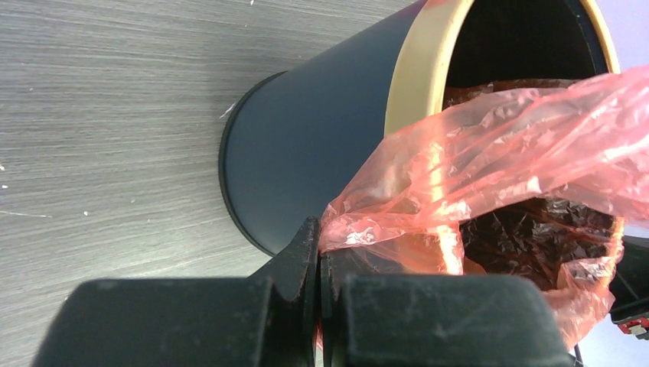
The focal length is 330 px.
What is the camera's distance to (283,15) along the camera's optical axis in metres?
0.379

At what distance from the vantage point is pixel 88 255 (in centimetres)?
28.4

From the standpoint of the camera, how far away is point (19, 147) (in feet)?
0.848

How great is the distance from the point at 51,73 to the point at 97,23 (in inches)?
2.27

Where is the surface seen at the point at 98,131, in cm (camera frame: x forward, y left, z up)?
(28.6, 19.7, 4.7)

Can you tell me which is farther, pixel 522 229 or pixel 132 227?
pixel 132 227

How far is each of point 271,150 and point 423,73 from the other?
15.8 cm

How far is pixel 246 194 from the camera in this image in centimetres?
31.3

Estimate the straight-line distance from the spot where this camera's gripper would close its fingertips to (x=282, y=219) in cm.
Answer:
12.4

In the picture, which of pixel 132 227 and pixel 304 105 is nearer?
pixel 304 105

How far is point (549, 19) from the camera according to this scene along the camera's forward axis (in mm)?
223

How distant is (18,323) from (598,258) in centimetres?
43.7

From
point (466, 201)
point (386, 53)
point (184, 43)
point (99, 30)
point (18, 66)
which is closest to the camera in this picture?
point (466, 201)

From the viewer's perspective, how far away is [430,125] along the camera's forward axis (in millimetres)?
126

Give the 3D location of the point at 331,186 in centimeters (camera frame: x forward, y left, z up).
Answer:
(20.3, -0.4, 0.0)

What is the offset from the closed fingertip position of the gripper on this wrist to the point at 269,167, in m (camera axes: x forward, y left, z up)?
(0.120, 0.043, 0.032)

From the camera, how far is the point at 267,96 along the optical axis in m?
0.305

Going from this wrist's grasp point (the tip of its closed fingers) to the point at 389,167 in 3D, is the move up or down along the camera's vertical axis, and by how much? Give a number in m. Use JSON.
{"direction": "up", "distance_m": 0.025}

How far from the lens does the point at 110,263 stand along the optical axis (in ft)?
0.962

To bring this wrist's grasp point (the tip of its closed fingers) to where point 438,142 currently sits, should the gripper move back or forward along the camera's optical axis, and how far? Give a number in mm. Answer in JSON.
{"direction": "back", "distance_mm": 25}

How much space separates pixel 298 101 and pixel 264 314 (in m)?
0.222

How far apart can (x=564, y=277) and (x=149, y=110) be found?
362 mm

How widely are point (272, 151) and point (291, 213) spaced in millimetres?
52

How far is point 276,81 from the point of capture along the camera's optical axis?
0.321 meters

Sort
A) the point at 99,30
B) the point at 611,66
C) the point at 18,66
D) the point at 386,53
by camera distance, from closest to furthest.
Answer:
the point at 386,53 → the point at 611,66 → the point at 18,66 → the point at 99,30

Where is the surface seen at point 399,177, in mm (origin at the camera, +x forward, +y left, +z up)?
(124, -28, 3)

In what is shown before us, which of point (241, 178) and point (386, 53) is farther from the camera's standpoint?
point (241, 178)
